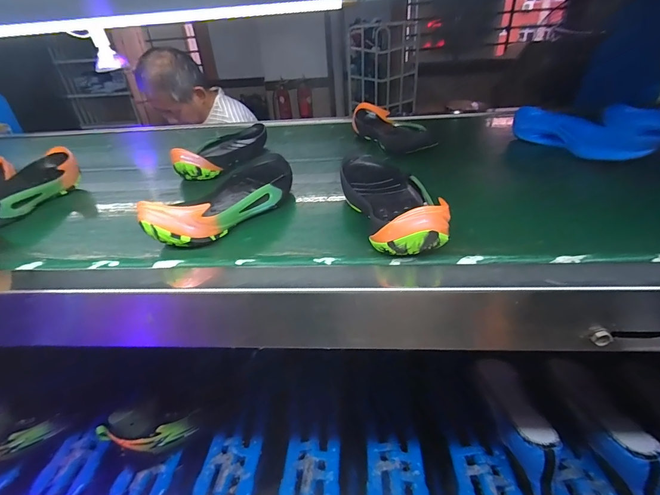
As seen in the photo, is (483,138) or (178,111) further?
(178,111)

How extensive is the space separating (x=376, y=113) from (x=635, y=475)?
763 mm

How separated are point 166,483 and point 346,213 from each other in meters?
0.55

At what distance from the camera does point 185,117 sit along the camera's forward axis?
3.982 feet

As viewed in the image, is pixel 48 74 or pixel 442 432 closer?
pixel 442 432

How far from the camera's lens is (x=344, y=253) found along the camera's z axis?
0.36 metres

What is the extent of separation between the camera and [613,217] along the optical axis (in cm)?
63.6

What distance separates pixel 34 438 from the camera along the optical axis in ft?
2.00

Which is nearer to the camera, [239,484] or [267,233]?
[267,233]

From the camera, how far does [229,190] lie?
497 millimetres

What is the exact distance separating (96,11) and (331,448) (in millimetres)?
1451

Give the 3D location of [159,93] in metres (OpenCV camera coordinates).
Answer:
(-0.558, -0.502, 1.122)

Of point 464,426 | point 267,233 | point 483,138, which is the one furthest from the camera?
point 483,138

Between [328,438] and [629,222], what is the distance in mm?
661

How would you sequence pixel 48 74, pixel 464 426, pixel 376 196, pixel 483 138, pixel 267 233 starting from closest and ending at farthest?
pixel 267 233 → pixel 376 196 → pixel 464 426 → pixel 483 138 → pixel 48 74

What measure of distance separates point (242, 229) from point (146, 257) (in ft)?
0.36

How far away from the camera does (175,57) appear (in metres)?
1.12

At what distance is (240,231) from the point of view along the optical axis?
415 millimetres

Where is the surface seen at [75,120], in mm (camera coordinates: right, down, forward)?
(-1630, -812, 2201)

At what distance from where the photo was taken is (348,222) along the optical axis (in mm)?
420

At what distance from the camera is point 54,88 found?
82.18 inches

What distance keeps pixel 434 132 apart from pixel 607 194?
0.51 metres

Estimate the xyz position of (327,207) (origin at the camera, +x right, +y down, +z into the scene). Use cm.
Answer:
(-0.4, -5.4, 46.2)
